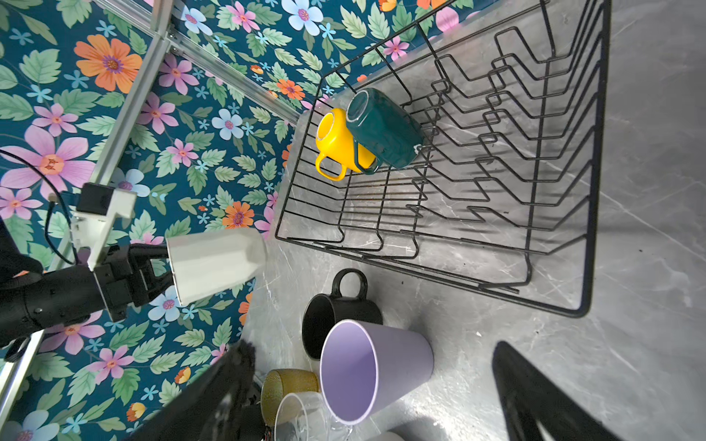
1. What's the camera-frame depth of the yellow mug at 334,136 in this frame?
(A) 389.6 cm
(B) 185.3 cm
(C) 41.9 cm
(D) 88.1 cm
C
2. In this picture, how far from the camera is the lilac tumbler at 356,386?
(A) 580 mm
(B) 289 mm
B
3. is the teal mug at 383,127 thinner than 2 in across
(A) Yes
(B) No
B
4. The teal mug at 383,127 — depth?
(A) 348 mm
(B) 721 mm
A
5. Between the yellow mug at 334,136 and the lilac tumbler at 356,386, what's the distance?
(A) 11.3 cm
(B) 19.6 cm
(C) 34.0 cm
C
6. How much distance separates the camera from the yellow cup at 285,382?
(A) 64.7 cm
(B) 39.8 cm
B
